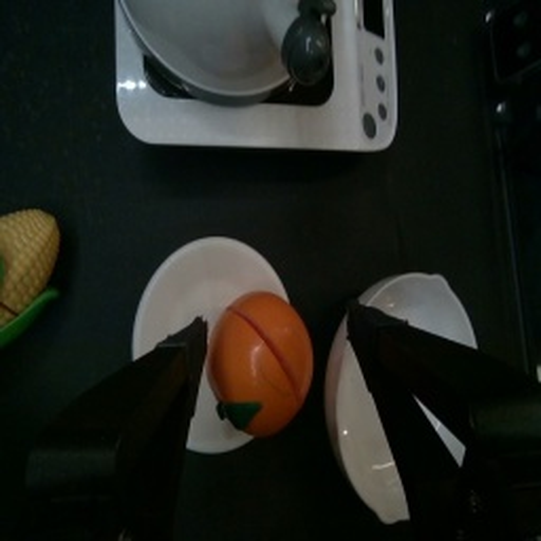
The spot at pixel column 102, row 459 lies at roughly 69 millimeters from the camera.
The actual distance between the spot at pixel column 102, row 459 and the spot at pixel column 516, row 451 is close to 89 millimeters.
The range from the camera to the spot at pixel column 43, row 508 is 68 millimeters.
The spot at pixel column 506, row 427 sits 71 millimeters from the camera.
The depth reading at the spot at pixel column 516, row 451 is 72 millimeters.
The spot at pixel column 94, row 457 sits 69 millimeters from the camera.
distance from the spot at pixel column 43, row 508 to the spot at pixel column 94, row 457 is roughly 13 millimeters
